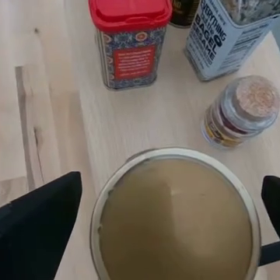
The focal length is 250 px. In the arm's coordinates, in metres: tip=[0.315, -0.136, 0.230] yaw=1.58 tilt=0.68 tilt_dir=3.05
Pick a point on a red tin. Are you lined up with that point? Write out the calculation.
Red tin: at (130, 39)
Where the gripper would land if lowered vertically: (142, 212)
Error right in the image ≈ -0.021 m
Error up in the image ≈ 0.092 m
Image right, in the arm's axes = (cos(yaw), sin(yaw)) = (cos(1.58), sin(1.58)) = (-0.009, 1.000)
Image up, in the arm's axes = (-sin(yaw), cos(yaw)) = (-1.000, -0.009)
Move = error right * image right + error up * image up = -0.021 * (-0.009, 1.000) + 0.092 * (-1.000, -0.009) = (-0.092, -0.022) m
Target = tip + move = (0.315, -0.136) + (-0.092, -0.022) = (0.223, -0.158) m
Distance to move = sqrt((-0.092)^2 + (-0.022)^2) = 0.095 m
Lined up (within 0.02 m)? 0.095 >= 0.02, so no
